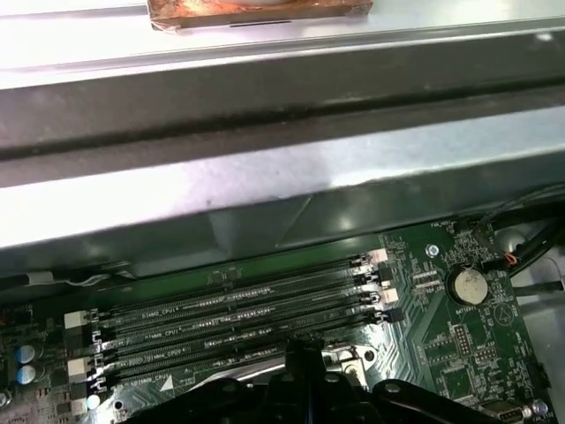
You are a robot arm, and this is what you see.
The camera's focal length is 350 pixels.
From the camera's point of view, which is nearer: the spot at (486,245) or the spot at (98,283)? the spot at (98,283)
From the camera's point of view, which is nearer: the spot at (539,319) or the spot at (64,363)? the spot at (64,363)
From the camera's point of view, which is nearer: the spot at (365,296) or the spot at (518,277)? the spot at (365,296)
Tell me how far into the scene the spot at (131,313) sits, measured from the camera. No need to be exact. approximately 176 mm
How far from the spot at (64,363) is the spot at (486,245)? No need to be exact. approximately 239 mm
Give me the direct distance from the spot at (365,296) to the spot at (98,283). No need to be exact. approximately 138 mm
How much distance lies between the spot at (518,277) and the spot at (131,313), point to point? No need to be exact. approximately 234 mm
